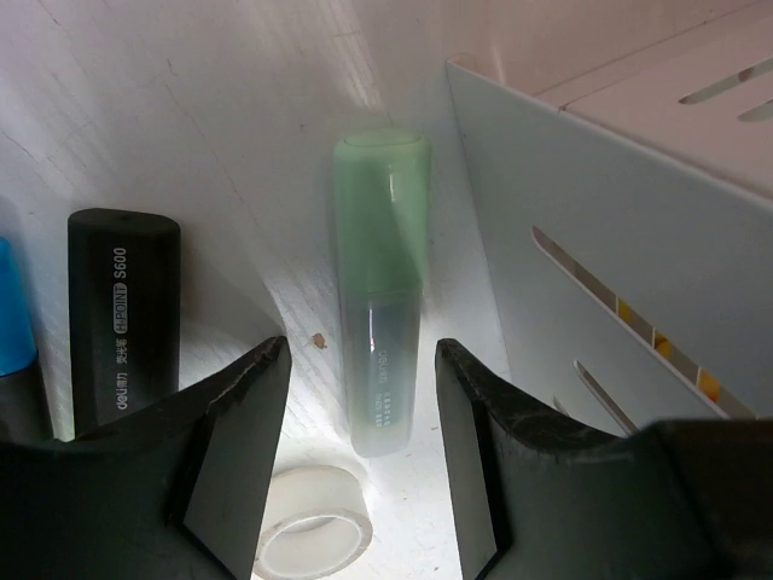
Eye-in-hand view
[request] Identify whether the blue-capped marker is left or right of the gripper in the image.
[A] left
[B] right
[reply] [A]
[request] What distance lies between the green highlighter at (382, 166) and the tips of the gripper?
[A] 33mm
[B] 67mm
[C] 134mm
[reply] [B]
